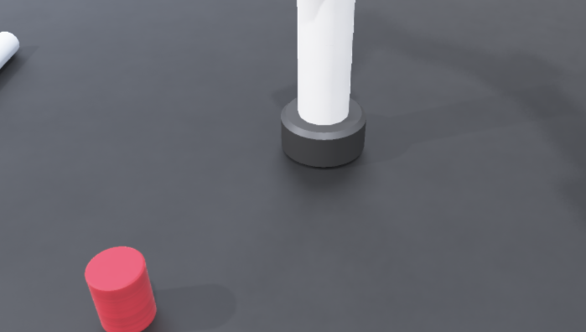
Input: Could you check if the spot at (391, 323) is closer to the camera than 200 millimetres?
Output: No
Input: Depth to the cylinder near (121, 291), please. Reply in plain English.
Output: I'd estimate 319 millimetres.
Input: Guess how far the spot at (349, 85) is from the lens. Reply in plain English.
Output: Its depth is about 451 millimetres.
